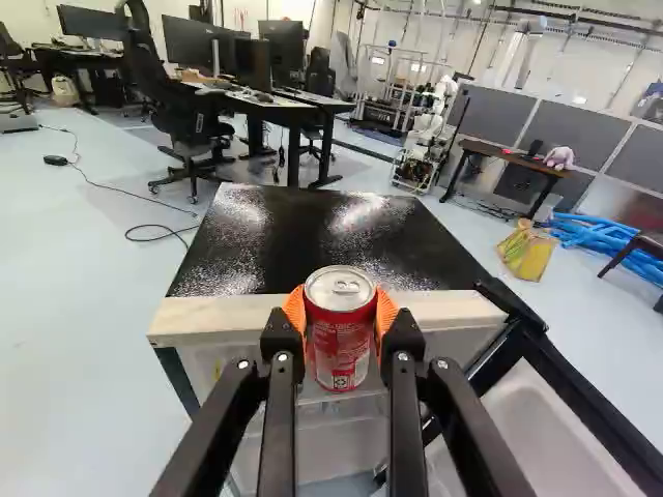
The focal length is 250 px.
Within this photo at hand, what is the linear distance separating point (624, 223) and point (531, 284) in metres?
1.783

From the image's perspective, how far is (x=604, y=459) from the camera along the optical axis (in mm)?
248

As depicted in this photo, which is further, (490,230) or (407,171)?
(407,171)

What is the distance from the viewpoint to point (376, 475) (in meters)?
0.797

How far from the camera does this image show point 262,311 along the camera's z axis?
0.915 feet

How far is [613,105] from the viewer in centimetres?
469.7

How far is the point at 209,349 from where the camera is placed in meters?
0.273

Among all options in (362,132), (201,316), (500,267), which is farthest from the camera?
(362,132)

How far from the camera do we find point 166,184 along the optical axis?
7.114 ft

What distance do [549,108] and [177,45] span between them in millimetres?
3425

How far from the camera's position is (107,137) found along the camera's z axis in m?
2.842

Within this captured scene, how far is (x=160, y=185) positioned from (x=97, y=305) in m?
1.397

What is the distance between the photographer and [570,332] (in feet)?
4.991

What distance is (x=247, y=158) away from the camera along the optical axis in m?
3.160

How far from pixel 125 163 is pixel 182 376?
118.61 inches

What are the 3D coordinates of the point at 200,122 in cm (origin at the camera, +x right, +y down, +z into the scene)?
(-96.9, -92.6, 169.0)

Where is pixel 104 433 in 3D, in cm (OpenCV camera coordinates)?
(-75.6, 56.1, 76.0)

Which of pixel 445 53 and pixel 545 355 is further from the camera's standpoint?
pixel 445 53

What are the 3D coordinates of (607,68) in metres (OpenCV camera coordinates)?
(5.164, -3.663, 4.527)

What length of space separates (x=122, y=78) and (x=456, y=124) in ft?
16.749

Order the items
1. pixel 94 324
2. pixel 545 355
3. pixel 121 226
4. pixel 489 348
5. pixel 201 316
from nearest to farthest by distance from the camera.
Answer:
pixel 201 316
pixel 545 355
pixel 489 348
pixel 94 324
pixel 121 226

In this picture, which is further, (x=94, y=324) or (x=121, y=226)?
(x=121, y=226)

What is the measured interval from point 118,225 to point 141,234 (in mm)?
198
